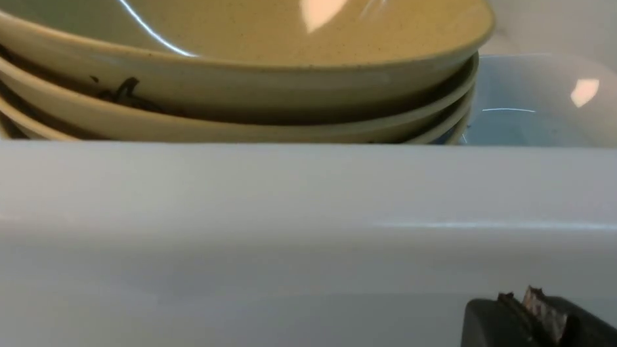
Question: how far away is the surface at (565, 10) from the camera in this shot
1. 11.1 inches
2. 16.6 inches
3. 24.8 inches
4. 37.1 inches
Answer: 2

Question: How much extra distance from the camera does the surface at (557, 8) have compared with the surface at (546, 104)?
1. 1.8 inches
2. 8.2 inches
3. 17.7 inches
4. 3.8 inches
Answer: 4

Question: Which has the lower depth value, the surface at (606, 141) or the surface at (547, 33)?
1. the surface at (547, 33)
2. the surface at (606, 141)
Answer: 2

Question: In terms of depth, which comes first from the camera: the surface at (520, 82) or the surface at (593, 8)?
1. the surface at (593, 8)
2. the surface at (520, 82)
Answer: 2

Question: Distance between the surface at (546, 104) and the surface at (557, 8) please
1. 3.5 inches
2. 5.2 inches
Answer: 2

